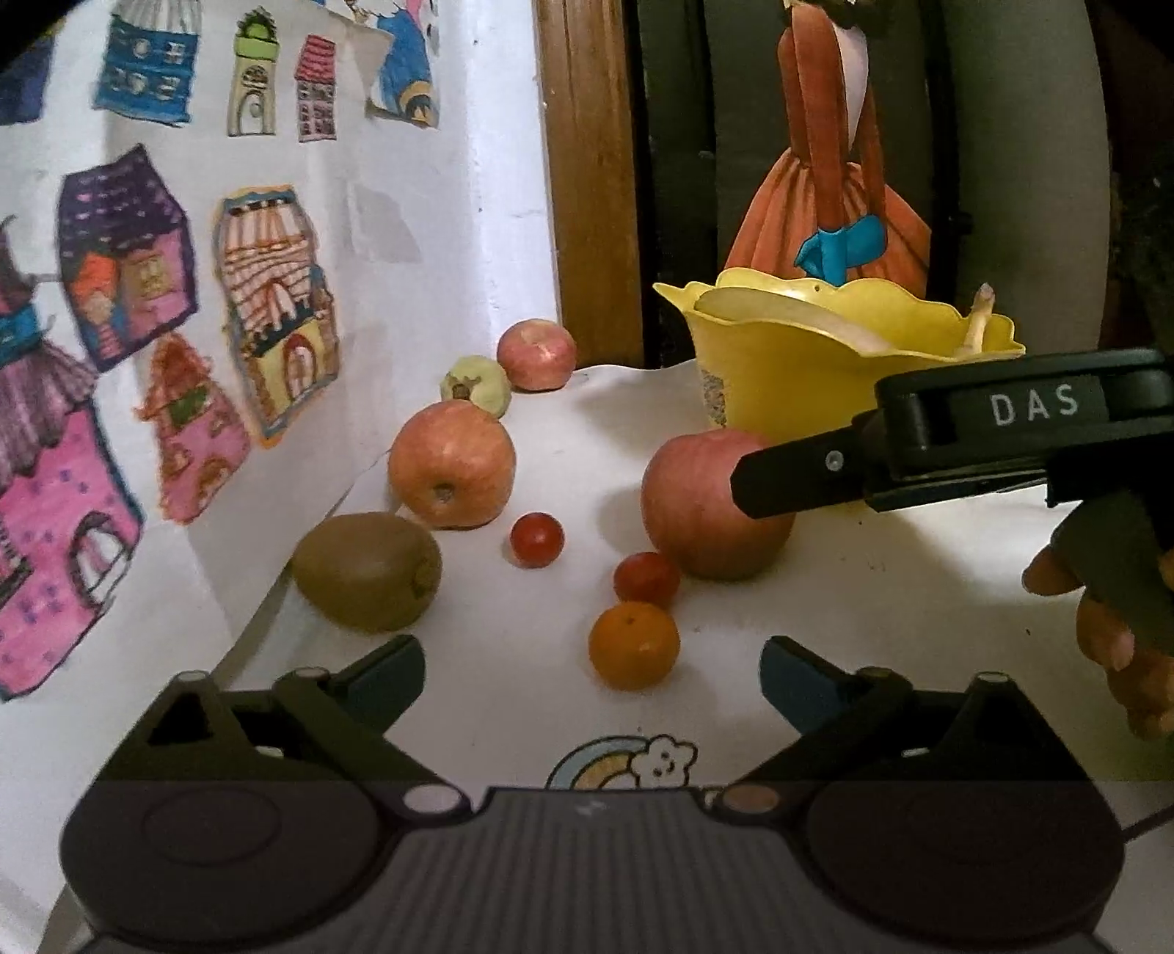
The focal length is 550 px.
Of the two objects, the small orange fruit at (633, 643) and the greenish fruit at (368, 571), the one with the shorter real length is the small orange fruit.
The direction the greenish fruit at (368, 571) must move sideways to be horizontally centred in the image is right.
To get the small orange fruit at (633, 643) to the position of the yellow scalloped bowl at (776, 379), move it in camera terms 71 mm to the right, 105 mm up and 58 mm forward.
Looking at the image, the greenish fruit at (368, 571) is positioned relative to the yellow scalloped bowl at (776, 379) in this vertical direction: down.
